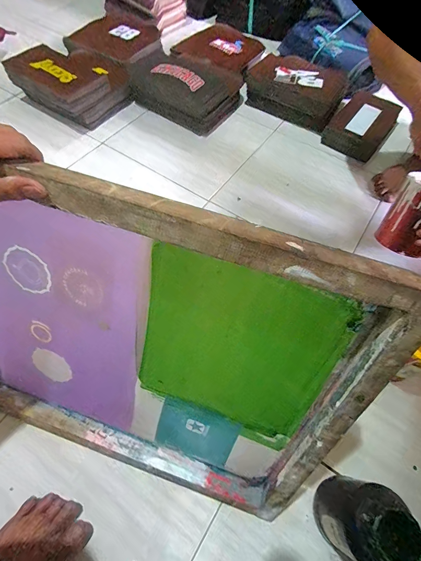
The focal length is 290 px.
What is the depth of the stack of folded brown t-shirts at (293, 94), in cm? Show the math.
Opposite edges: (247, 71), (338, 108)
Actual size ≈ 32.5 cm
Size in the image = √((338 - 247)² + (108 - 71)²) = 98 px
Distance from the camera = focal length · actual size / size in the image = 290 · 32.5 / 98 = 96.2 cm
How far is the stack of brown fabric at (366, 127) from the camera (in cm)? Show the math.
Opposite edges: (375, 95), (345, 155)
Actual size ≈ 21.6 cm
Size in the image = √((375 - 345)² + (155 - 95)²) = 67 px
Distance from the camera = focal length · actual size / size in the image = 290 · 21.6 / 67 = 93.5 cm
